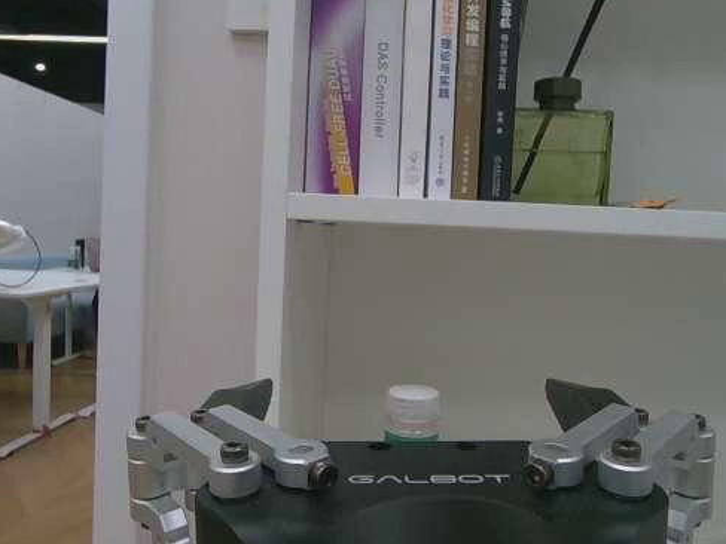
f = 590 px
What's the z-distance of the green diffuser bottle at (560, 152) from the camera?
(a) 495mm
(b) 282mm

a

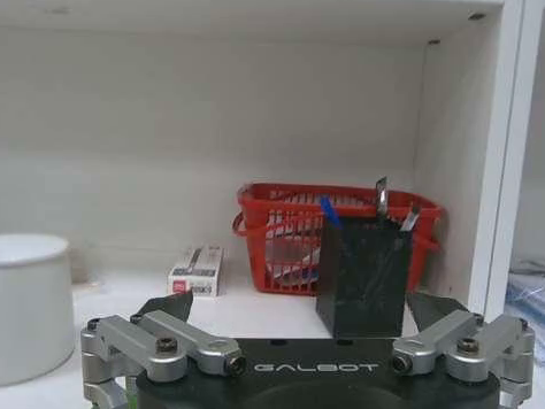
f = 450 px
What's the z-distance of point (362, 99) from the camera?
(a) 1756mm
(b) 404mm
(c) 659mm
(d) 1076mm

c

